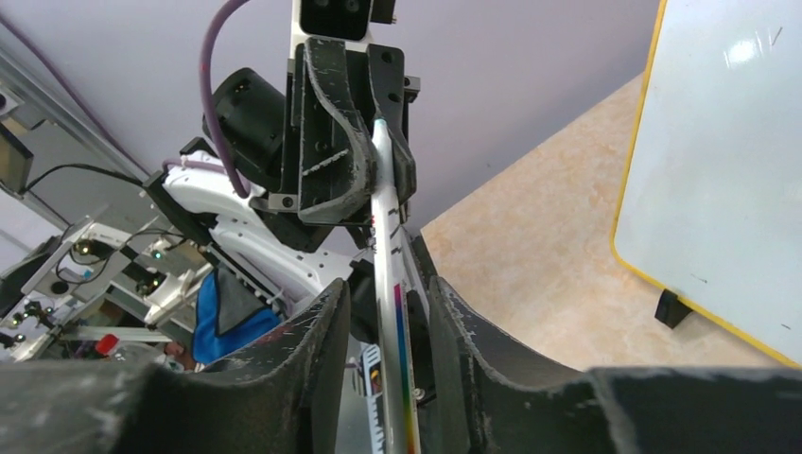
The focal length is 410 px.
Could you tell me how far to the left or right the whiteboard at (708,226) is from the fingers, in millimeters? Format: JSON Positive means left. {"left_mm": -264}
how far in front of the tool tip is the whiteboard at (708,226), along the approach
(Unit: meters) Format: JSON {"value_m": 0.141}
